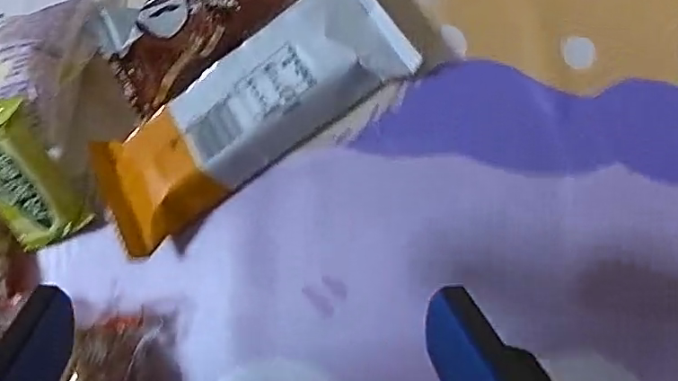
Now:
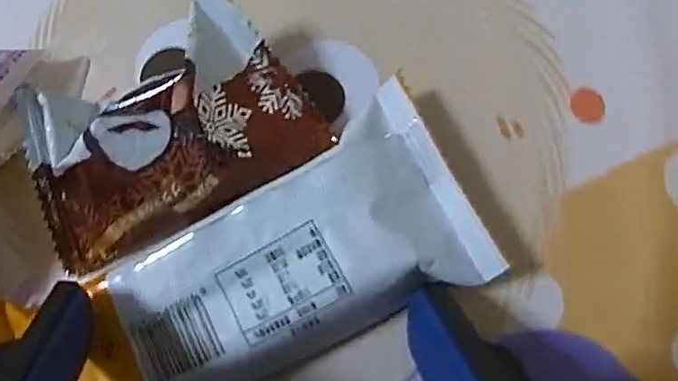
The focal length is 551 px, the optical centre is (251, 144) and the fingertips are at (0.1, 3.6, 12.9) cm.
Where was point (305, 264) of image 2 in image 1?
[287, 70]
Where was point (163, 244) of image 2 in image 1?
[198, 77]
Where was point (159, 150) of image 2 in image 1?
[183, 19]
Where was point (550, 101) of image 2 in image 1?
out of view
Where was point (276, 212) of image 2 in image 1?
[265, 42]
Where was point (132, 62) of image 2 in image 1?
out of view
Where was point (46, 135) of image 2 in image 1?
[111, 32]
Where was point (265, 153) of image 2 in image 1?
[248, 4]
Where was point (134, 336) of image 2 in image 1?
[187, 134]
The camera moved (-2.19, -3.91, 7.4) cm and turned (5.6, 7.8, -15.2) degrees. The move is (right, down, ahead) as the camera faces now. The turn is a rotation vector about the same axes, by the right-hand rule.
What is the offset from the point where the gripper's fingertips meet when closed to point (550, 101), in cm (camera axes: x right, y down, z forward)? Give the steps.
Match in image 1: out of view, so can't triangulate
Depth by eye ≈ 13.2 cm
Right of the camera ≈ 8.0 cm
Down from the camera ≈ -1.1 cm
From the fingertips = (right, down, depth) − fingertips = (8.0, -1.1, 13.2) − (0.1, 3.6, 12.9) = (7.9, -4.7, 0.3) cm
Between the fingers? no
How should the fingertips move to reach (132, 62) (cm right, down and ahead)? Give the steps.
Match in image 1: out of view, so can't triangulate
Depth by eye ≈ 16.9 cm
Right of the camera = (x − centre x) × depth / focal length = (132 − 251) × 16.9 / 551 = -3.6 cm
Down from the camera = (y − centre y) × depth / focal length = (62 − 144) × 16.9 / 551 = -2.5 cm
From the fingertips = (right, down, depth) − fingertips = (-3.6, -2.5, 16.9) − (0.1, 3.6, 12.9) = (-3.7, -6.1, 4.0) cm
Between the fingers? no
